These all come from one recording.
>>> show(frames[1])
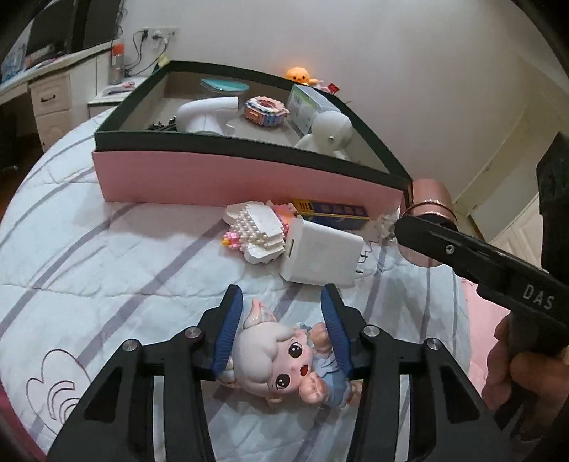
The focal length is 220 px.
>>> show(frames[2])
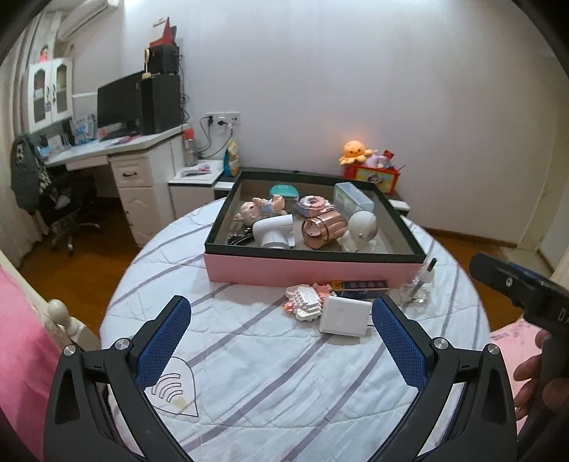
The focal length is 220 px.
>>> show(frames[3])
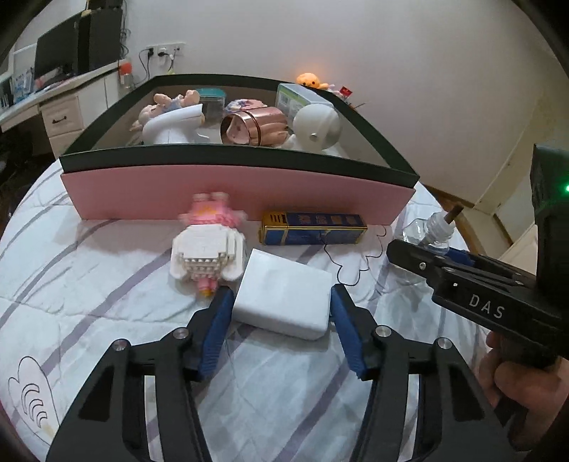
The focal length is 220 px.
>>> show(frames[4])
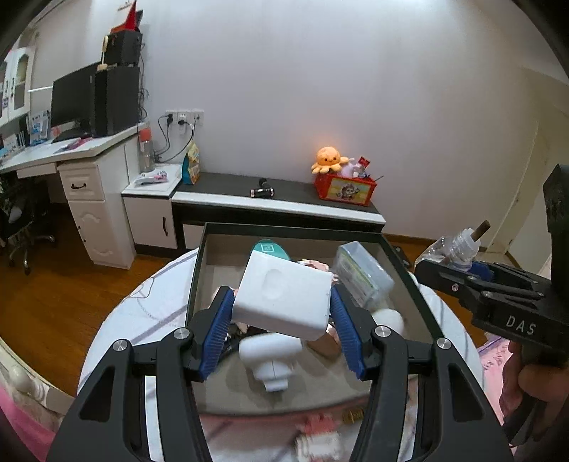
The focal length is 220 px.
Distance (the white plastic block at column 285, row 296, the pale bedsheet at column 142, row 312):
210 mm
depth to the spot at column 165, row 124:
1073 mm
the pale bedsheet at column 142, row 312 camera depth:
216 mm
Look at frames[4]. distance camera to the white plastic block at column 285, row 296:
108 mm
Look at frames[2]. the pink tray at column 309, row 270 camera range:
251 mm
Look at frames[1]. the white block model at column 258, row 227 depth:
134 mm
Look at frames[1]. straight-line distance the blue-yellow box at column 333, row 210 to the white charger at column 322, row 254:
59 mm
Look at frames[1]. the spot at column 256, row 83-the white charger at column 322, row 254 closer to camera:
the white charger at column 322, row 254
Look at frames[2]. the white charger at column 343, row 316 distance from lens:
209 mm
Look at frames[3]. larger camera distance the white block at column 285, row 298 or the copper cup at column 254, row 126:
the copper cup
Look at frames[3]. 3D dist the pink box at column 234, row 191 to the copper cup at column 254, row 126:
78 mm
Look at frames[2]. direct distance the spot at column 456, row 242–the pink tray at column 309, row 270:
2157 mm
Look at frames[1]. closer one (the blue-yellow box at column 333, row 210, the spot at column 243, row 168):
the spot at column 243, row 168
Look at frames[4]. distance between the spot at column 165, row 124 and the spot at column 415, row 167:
1746 mm
